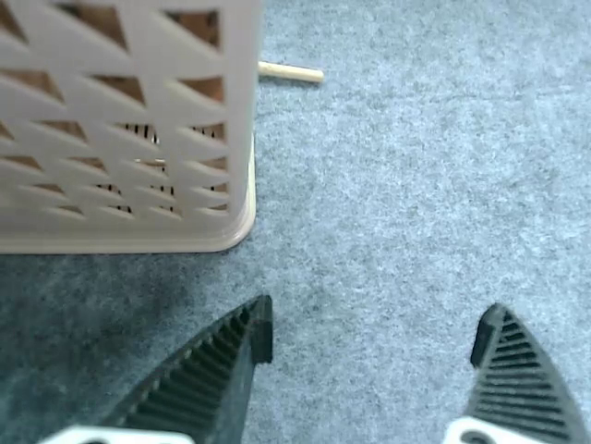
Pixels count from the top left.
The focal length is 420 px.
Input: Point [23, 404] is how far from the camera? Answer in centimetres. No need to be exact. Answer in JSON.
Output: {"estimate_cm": 14}
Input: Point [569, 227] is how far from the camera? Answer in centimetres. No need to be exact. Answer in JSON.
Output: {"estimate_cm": 20}
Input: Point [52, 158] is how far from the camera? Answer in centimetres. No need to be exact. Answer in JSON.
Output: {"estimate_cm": 10}
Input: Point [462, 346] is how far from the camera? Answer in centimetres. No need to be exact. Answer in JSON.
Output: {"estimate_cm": 17}
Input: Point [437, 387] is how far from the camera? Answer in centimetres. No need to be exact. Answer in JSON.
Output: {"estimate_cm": 16}
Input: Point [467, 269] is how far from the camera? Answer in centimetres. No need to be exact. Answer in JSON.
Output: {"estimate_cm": 19}
